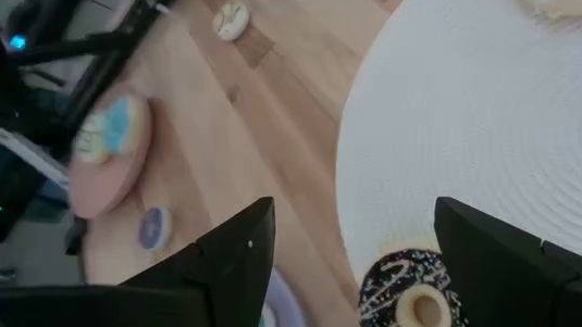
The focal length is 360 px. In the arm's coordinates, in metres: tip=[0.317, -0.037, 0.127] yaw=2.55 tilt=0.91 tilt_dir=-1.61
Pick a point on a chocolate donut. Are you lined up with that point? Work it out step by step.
Chocolate donut: pixel (412, 302)
Spot straight below the gripper: (465, 253)
Error right in the picture ≈ -0.028 m
Error up in the picture ≈ -0.028 m
Picture right, in the arm's axes = (cos(yaw), sin(yaw)) = (cos(2.55), sin(2.55)) = (-0.830, 0.558)
Picture up, in the arm's axes = (-sin(yaw), cos(yaw)) = (-0.558, -0.830)
Move = error right · picture right + error up · picture up = -0.028 · (-0.830, 0.558) + (-0.028) · (-0.558, -0.830) = (0.039, 0.008) m
New position = tip + move = (0.317, -0.037) + (0.039, 0.008) = (0.356, -0.029) m
Length of the move = √(0.039² + 0.008²) = 0.040 m
Lined up (within 0.02 m)? 0.040 ≥ 0.02, so no
